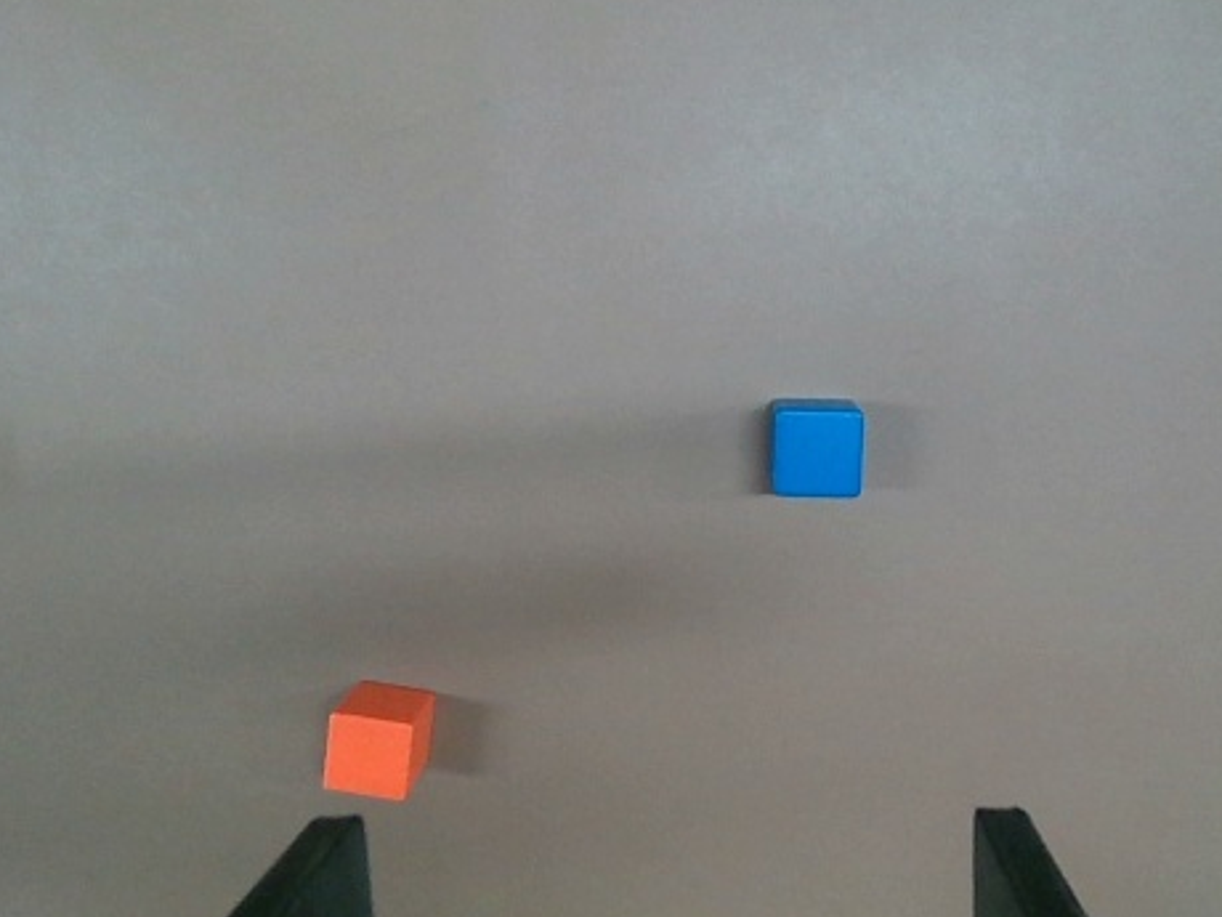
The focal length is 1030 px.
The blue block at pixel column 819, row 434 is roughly 4.8 centimetres across.
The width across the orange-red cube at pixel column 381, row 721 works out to 6.0 centimetres.
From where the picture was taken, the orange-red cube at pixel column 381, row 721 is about 60.2 centimetres away.
